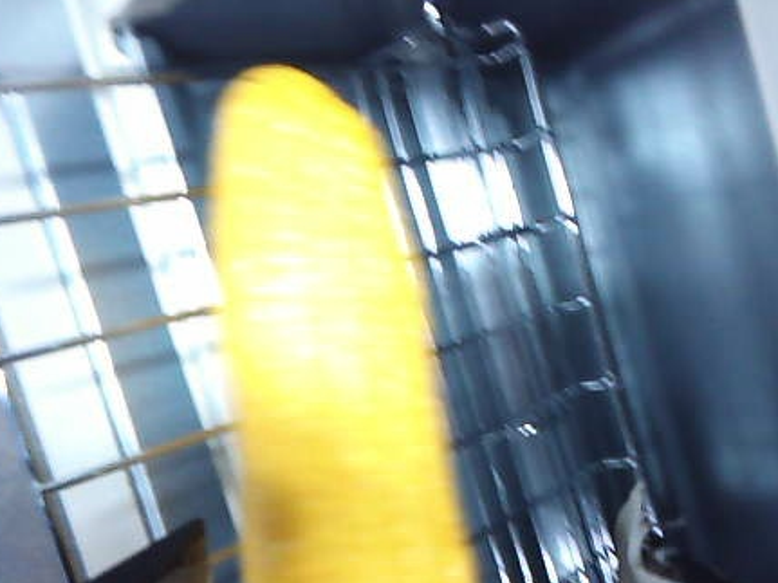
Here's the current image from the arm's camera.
Forward distance along the gripper's axis, fingertips to the corn located at (342, 551)? (Unit: metres) A rough figure will do. Number only.
0.01

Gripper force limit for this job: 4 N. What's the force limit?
4 N

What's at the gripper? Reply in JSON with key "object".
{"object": "long yellow object, like corn"}

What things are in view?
Yellow corn-like object, wire rack, dark box-like interior, gripper parts

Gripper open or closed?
Open, not fully closed

Determine whether the corn located at (342, 551) is positioned to the right of the gripper in the frame.
no

